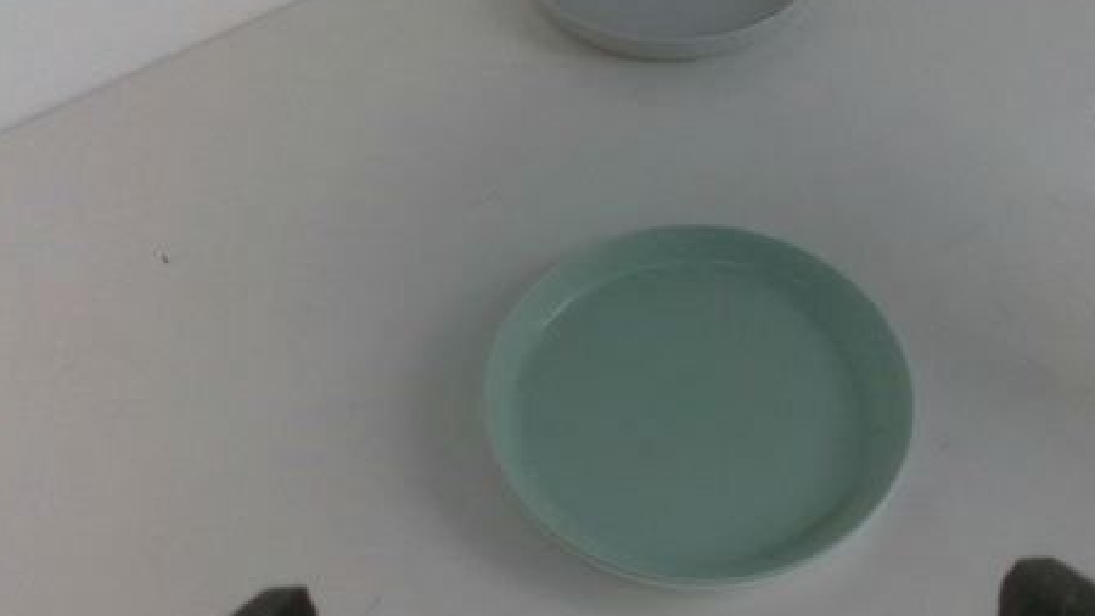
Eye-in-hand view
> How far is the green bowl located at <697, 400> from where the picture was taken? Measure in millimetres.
486 millimetres
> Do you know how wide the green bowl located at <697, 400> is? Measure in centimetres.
18.0 centimetres
